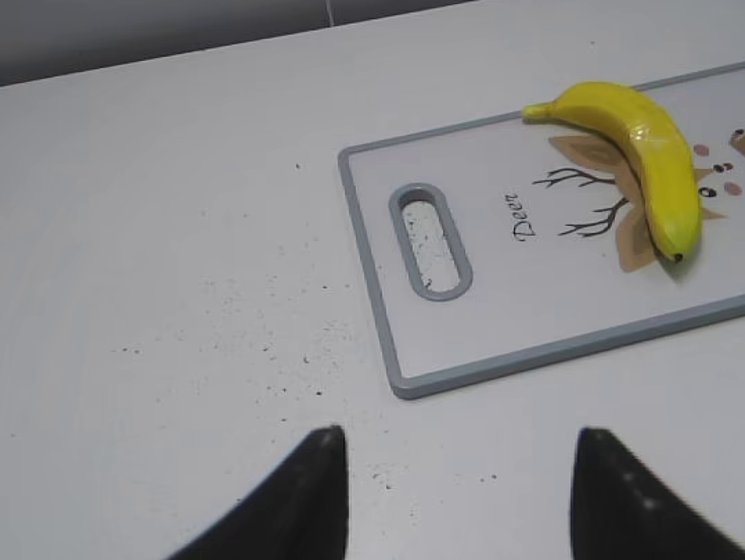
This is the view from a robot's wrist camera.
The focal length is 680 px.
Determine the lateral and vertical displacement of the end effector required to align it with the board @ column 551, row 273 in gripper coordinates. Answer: 6.0 cm to the right, 5.9 cm down
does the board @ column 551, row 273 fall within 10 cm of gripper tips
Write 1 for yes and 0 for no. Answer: 0
